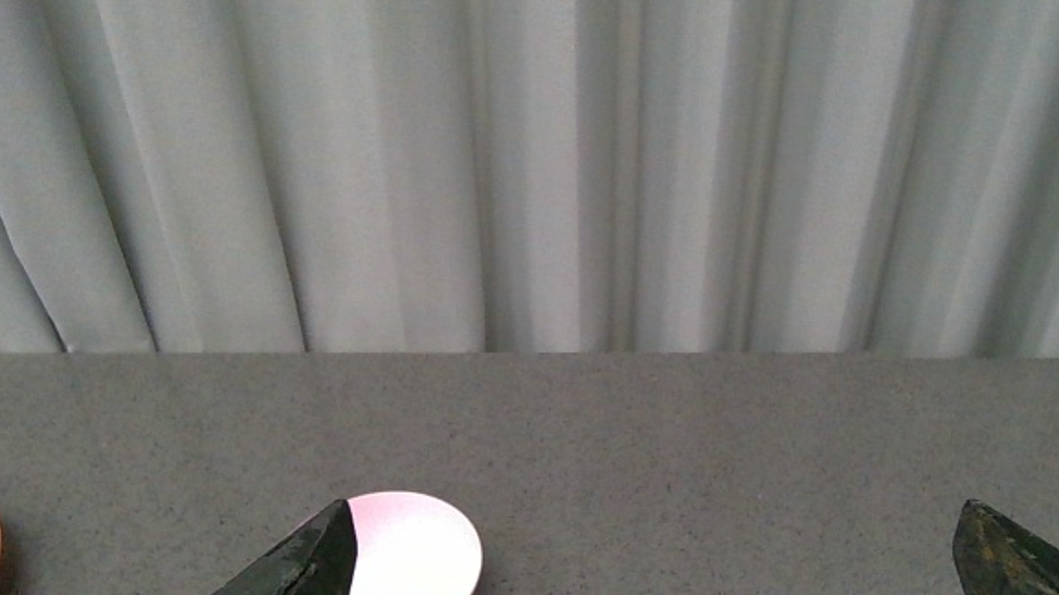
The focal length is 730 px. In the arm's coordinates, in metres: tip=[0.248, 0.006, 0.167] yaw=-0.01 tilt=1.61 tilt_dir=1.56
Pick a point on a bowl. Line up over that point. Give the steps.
Bowl: at (412, 590)
Spot straight below the gripper: below the picture
Error right in the picture ≈ -0.120 m
Error up in the picture ≈ 0.256 m
Picture right, in the arm's axes = (cos(yaw), sin(yaw)) = (cos(-0.01), sin(-0.01)) = (1.000, -0.010)
Picture up, in the arm's axes = (-sin(yaw), cos(yaw)) = (0.010, 1.000)
Move = error right × picture right + error up × picture up = -0.120 × (1.000, -0.010) + 0.256 × (0.010, 1.000) = (-0.117, 0.257) m
New position = tip + move = (0.248, 0.006) + (-0.117, 0.257) = (0.131, 0.263) m
Distance to move = √((-0.117)² + 0.257²) = 0.282 m
Lined up already (within 0.02 m)? 0.282 ≥ 0.02, so no
